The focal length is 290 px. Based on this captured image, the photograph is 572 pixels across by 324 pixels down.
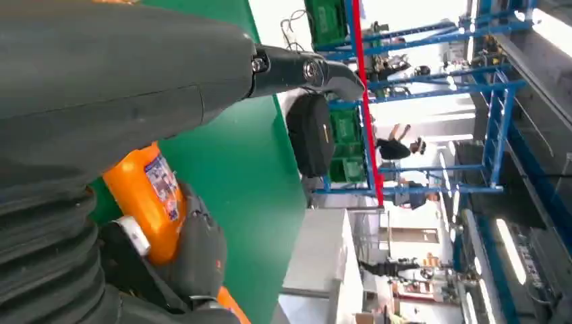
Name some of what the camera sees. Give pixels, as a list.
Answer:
- bottle [145, 199]

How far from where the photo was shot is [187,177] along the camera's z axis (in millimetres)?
516
